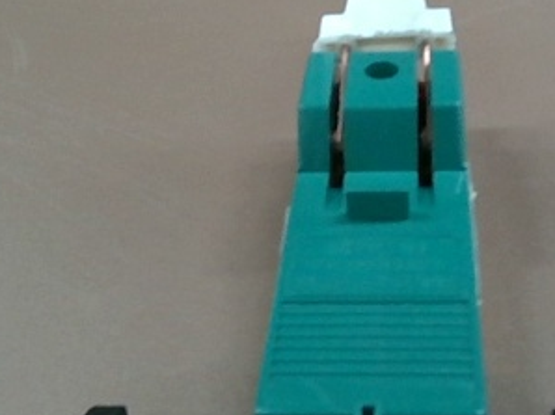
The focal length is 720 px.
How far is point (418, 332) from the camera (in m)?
0.14
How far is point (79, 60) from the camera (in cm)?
29.4
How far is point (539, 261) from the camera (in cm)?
19.7
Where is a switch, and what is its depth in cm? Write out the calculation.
Pixel: (375, 283)
Opposite edges: (282, 240), (475, 240)
Size in pixels = 475 - 282 = 193 px
Physical size ≈ 4.3 cm
Distance = focal length * physical size / size in pixels = 720 * 4.3 / 193 = 16.0 cm
